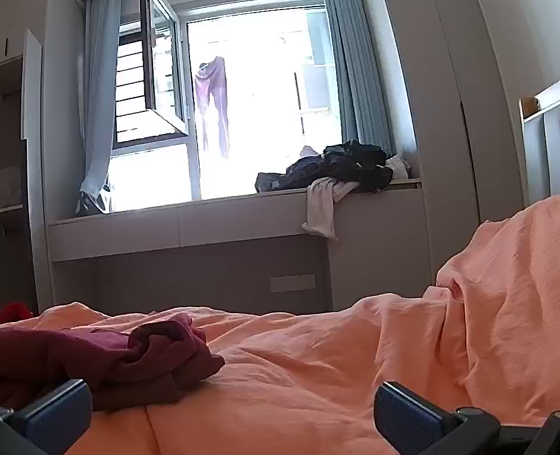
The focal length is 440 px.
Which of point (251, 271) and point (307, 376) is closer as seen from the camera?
point (307, 376)

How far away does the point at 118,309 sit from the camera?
246.9cm

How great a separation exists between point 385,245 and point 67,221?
5.029ft

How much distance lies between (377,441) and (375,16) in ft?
8.236

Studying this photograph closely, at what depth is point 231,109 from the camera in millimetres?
2887

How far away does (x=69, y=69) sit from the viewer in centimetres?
238.0

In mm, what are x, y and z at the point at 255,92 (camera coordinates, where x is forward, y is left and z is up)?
(2895, 152, 915)

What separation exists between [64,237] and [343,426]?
2.056 metres

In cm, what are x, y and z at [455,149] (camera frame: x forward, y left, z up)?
(198.7, -84.3, 38.8)

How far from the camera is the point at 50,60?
2158 millimetres

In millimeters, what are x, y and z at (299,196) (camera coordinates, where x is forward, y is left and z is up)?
(1988, -90, 138)

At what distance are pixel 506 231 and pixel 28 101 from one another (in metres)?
2.123

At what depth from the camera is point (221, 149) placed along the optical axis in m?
2.840

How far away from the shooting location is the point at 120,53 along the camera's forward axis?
2.726m

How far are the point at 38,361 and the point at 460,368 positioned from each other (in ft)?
1.307

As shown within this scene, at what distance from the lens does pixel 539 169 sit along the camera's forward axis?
4.501 feet

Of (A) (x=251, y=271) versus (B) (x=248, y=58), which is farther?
(B) (x=248, y=58)

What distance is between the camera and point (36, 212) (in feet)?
6.260

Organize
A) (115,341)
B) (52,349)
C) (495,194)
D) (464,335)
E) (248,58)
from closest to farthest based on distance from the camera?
(52,349) < (115,341) < (464,335) < (495,194) < (248,58)

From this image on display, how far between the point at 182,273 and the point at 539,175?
190.8 cm

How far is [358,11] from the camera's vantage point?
98.64 inches

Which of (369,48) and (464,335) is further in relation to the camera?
(369,48)

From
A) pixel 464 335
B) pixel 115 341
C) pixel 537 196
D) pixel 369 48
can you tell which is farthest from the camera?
pixel 369 48
